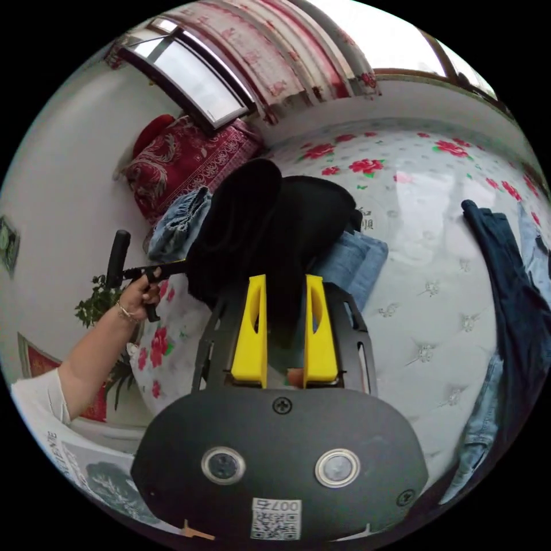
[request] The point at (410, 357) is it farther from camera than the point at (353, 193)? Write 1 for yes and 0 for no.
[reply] 0
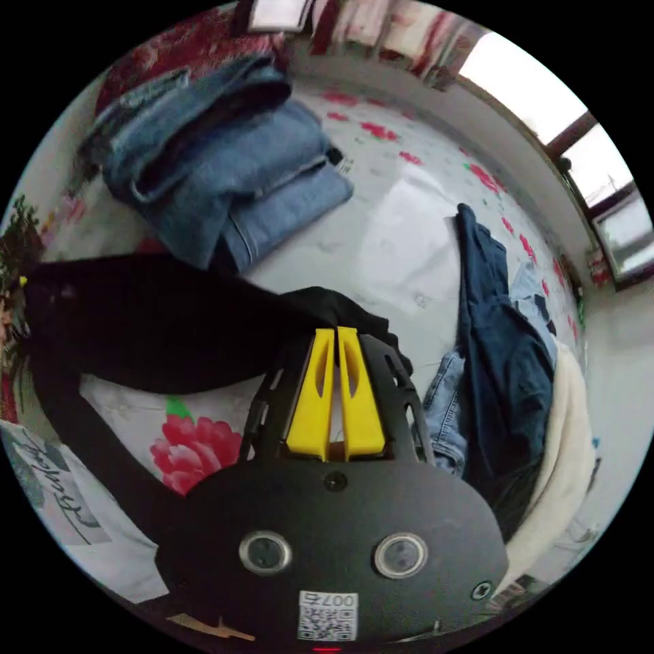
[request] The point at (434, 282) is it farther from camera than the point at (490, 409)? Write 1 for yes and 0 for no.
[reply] 1
